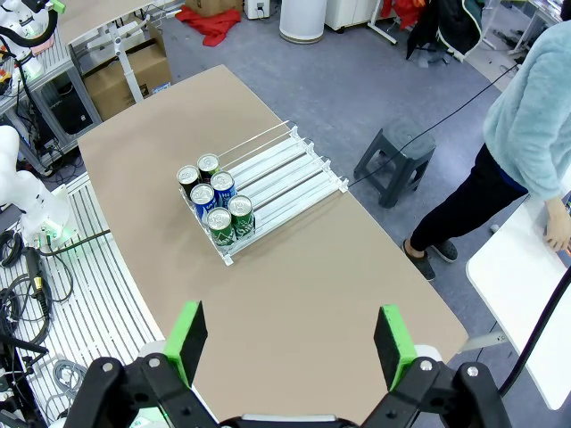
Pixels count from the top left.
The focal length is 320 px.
Compute the depth of the point at 463,79 in camera coordinates.
A) 1.47 metres
B) 2.52 metres
B

Which is nearer to us in this shot, the dispenser @ 290,169 or the point at 422,20?
A) the dispenser @ 290,169
B) the point at 422,20
A

how far past the point at 354,206 is the point at 165,57, depth-wise
A) 1.02 metres
B) 1.95 metres
A

Which of these two is further from the camera: the point at 157,184, the point at 376,83?
A) the point at 157,184
B) the point at 376,83
B

Depth of the point at 113,254 from the viewer?
A) 0.40 metres
B) 0.88 metres
B

